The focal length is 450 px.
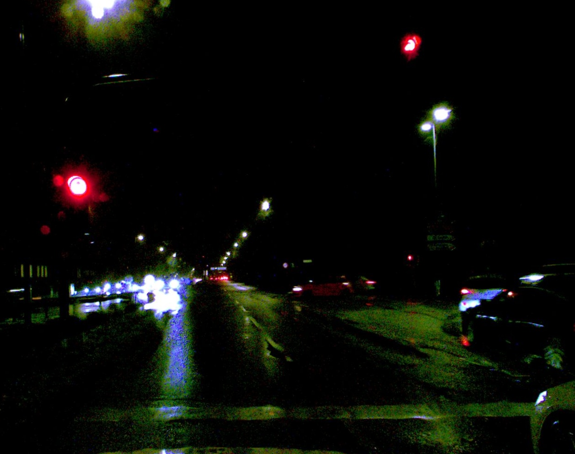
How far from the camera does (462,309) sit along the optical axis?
1646 centimetres

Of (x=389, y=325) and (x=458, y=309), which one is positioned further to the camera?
(x=458, y=309)

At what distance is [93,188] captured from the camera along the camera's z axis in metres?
8.51

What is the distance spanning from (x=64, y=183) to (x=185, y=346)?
4357 millimetres

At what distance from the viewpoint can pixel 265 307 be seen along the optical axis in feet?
70.1

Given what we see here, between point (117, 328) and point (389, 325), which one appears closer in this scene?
point (117, 328)

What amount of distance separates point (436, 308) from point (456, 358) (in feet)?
39.7

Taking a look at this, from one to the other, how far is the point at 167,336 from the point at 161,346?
1562 mm

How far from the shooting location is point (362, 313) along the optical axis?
719 inches

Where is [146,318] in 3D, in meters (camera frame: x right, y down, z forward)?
(-4.60, 2.92, 13.94)

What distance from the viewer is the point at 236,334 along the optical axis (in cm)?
1197

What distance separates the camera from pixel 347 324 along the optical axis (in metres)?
14.1

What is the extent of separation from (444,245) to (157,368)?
23.1 m

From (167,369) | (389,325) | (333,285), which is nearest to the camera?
(167,369)

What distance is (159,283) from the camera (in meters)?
48.1

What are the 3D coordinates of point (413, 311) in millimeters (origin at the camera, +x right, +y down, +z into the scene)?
(4887, 3355, 18643)

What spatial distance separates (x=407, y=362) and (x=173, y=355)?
439 centimetres

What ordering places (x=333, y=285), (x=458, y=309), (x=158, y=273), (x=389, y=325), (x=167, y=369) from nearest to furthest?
1. (x=167, y=369)
2. (x=389, y=325)
3. (x=458, y=309)
4. (x=333, y=285)
5. (x=158, y=273)

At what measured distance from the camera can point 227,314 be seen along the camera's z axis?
17425mm

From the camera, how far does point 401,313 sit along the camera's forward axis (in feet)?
59.2

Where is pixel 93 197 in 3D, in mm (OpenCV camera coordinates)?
(-3761, -588, 8363)

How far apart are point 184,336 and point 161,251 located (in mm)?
30681

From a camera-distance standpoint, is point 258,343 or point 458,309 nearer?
point 258,343
